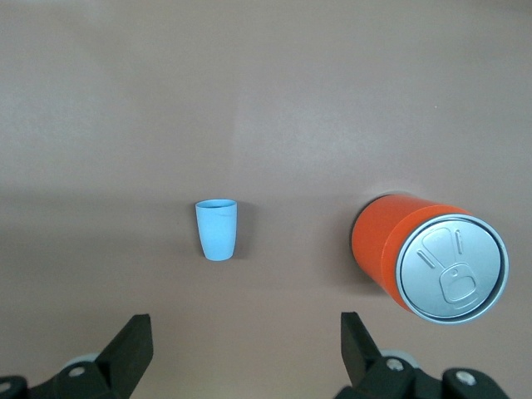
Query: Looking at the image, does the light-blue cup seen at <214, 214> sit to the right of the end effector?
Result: No.
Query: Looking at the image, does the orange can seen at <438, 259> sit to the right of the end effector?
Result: Yes.
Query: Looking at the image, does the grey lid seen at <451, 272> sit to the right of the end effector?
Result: Yes.
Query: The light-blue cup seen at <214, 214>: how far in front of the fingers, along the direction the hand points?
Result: Estimated 41.8cm.
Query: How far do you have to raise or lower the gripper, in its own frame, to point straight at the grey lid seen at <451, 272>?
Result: The TCP, moving up or down in gripper coordinates to center on the grey lid seen at <451, 272>, needs to go 7.8cm down.
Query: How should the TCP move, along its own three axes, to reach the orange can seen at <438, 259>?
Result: Move the gripper 25.9cm right, 5.9cm down and 28.9cm forward.
